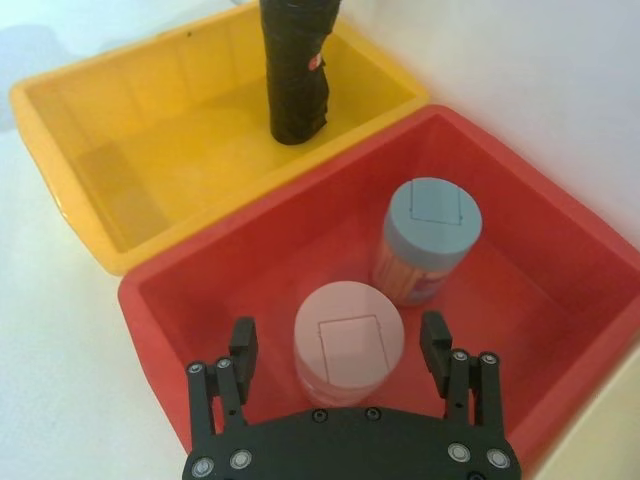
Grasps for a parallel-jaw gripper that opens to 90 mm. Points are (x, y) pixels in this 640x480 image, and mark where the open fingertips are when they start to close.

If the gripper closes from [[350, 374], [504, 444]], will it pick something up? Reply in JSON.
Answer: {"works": false, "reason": "finger_hits_object"}

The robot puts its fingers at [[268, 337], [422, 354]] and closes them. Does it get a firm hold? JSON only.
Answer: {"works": true}

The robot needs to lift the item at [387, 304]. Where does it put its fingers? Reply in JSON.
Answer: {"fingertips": [[278, 325], [411, 374]]}

